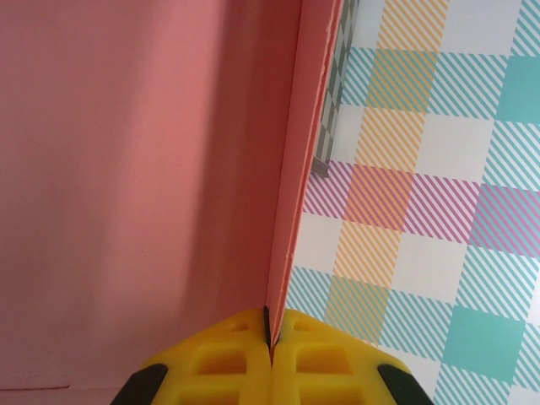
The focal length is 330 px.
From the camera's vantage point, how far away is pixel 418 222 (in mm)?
482

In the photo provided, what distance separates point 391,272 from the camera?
1.618 feet

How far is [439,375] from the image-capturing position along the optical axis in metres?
0.477

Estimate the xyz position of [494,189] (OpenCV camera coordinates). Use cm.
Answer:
(31.5, -2.0, 45.2)

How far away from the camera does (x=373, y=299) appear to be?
0.501 meters

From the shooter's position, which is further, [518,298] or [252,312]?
[518,298]

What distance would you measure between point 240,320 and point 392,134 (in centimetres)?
47.0

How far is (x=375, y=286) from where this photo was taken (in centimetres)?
50.0

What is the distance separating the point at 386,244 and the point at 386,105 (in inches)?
8.16

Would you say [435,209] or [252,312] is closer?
[252,312]

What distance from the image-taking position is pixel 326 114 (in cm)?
41.1

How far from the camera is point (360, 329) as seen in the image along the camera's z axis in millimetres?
508

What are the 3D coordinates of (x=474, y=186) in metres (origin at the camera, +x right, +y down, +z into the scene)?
(0.291, -0.025, 0.460)

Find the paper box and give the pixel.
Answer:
(127,169)

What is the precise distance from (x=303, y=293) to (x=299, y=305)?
2.0 centimetres

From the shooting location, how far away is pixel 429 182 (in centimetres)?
47.6

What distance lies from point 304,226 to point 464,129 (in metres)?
0.268
